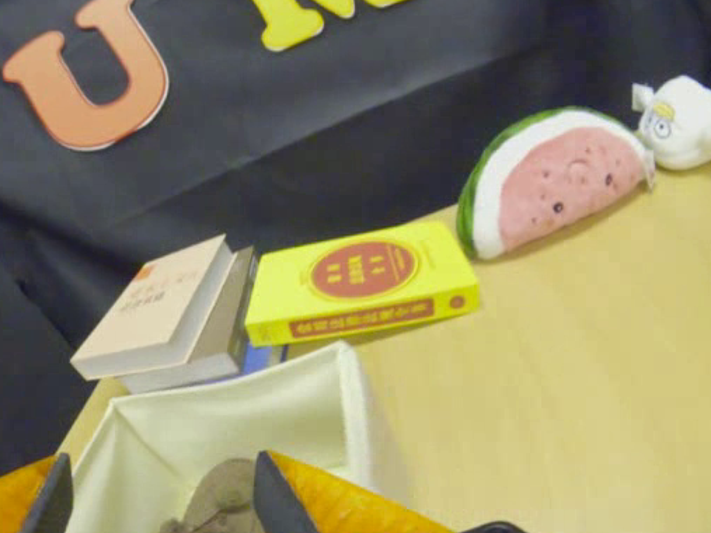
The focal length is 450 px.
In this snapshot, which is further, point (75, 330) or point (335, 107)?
point (75, 330)

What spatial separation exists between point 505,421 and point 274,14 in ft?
2.491

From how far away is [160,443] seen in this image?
12.28 inches

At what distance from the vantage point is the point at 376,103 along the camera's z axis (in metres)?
0.758

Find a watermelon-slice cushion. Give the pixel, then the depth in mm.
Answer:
(553, 181), 524 mm

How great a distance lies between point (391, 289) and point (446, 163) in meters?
0.410

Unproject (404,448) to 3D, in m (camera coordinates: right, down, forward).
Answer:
(0.054, 0.169, 0.353)

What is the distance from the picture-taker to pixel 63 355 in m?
0.909

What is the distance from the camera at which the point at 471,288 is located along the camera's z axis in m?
0.491

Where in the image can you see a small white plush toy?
[686,122]

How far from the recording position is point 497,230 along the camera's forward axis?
55.1 cm

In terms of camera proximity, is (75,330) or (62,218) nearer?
(62,218)

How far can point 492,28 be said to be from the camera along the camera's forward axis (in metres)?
0.702

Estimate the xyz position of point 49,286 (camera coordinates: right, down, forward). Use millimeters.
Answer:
(-712, 61, 890)

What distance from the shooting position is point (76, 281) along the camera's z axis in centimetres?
89.0

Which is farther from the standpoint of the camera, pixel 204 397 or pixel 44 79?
pixel 44 79

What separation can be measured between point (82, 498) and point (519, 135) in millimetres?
624

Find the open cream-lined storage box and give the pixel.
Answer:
[160, 449]

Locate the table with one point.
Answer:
[595, 406]

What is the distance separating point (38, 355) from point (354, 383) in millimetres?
949

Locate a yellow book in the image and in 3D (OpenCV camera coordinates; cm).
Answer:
(361, 282), at (0.7, 2.2, 54.4)

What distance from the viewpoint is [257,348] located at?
54.8cm
